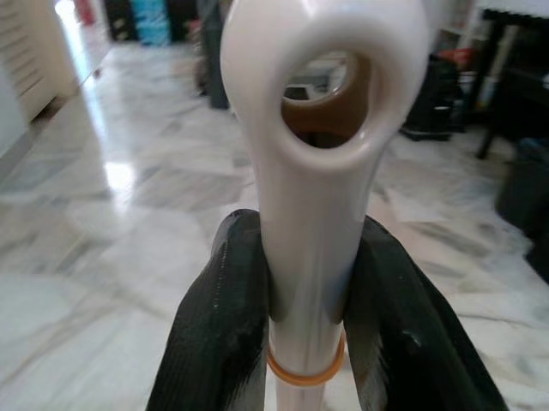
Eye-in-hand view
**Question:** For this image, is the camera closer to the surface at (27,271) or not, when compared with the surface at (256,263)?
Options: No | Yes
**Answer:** No

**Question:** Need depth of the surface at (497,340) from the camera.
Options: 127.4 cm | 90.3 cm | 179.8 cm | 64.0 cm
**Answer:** 90.3 cm

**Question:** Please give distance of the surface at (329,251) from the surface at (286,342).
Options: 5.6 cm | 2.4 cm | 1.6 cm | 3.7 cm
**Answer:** 3.7 cm

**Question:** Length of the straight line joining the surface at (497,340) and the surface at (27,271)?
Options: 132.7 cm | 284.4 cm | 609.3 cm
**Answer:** 132.7 cm

